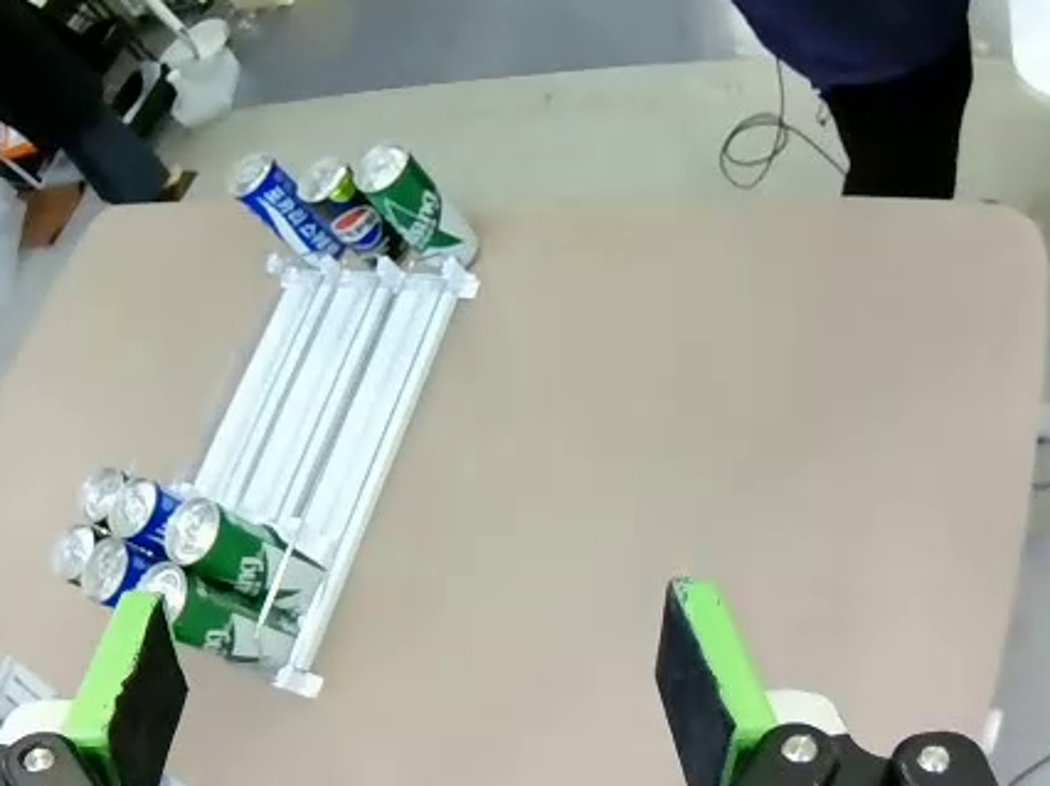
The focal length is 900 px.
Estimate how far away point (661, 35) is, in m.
2.173
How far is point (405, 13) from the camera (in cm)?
284.4
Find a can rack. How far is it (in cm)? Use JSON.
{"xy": [306, 437], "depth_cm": 79.2}
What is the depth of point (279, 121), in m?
2.875
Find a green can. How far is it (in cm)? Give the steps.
Pixel: (208, 540)
Endpoints: (228, 587), (258, 524)
Span in pixels = √((258 − 228)² + (587 − 524)²) = 70 px
Physical span ≈ 5.1 cm
Depth = focal length × physical span / span in pixels = 900 × 5.1 / 70 = 65.6 cm
